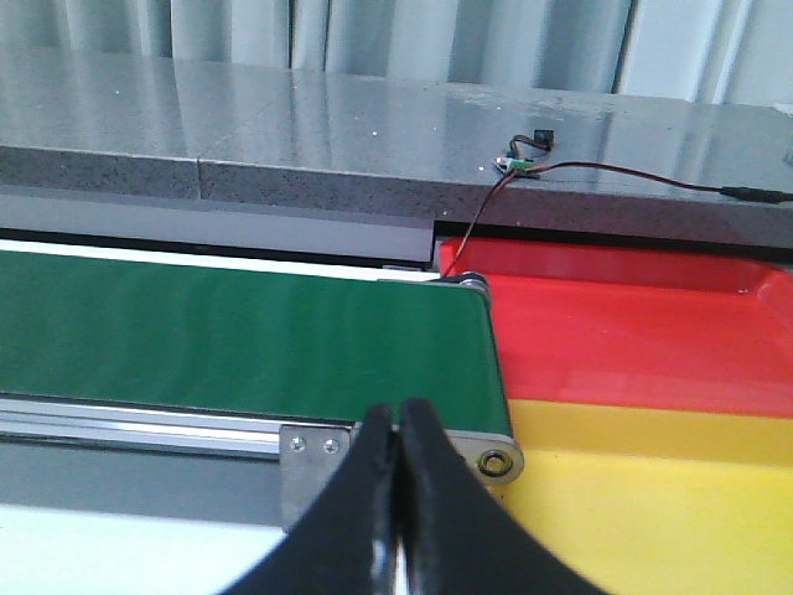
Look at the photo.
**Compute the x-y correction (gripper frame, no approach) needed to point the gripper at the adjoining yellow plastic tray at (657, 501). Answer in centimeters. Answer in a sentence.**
In gripper coordinates, pointing the fingers straight at the adjoining yellow plastic tray at (657, 501) calls for a shift of 14.4cm right and 16.5cm down.

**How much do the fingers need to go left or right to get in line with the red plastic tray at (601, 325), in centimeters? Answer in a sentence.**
Seen from the wrist camera, the red plastic tray at (601, 325) is offset from the fingertips by 17.4cm right.

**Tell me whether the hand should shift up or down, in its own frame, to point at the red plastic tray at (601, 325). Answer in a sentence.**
For pointing at the red plastic tray at (601, 325), the required vertical shift in the gripper frame is down.

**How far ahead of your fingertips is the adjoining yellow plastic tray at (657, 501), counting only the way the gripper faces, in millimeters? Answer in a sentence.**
The axial distance from the jaws to the adjoining yellow plastic tray at (657, 501) is 184mm.

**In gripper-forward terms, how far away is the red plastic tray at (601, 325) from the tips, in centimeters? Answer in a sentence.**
Counting only the direction the gripper points, the red plastic tray at (601, 325) is ahead of the jaw tips by 38.4cm.

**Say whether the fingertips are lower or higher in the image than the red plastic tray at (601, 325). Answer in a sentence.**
In the image, the fingertips appear lower than the red plastic tray at (601, 325).

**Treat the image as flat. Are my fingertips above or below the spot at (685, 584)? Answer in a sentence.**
The fingertips appear above the spot at (685, 584) in the image.

